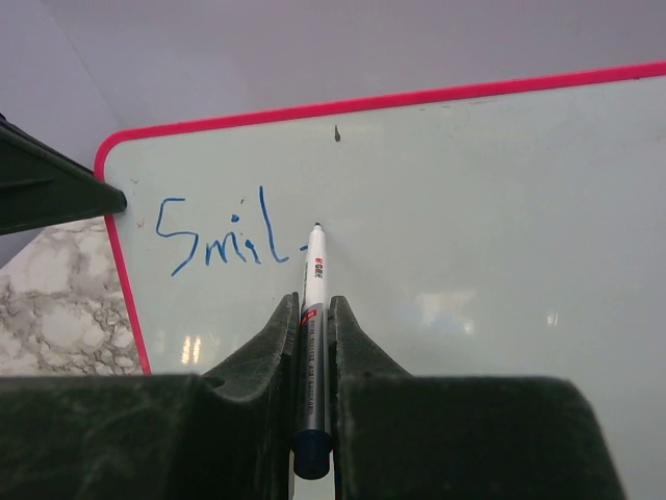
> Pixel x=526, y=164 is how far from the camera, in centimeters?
I'd say 18cm.
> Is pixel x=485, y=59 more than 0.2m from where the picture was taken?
yes
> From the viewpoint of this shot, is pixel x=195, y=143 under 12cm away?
no
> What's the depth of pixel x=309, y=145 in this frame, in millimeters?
Estimated at 196mm.
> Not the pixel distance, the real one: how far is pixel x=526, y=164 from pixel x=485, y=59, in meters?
That's roughly 0.35m.
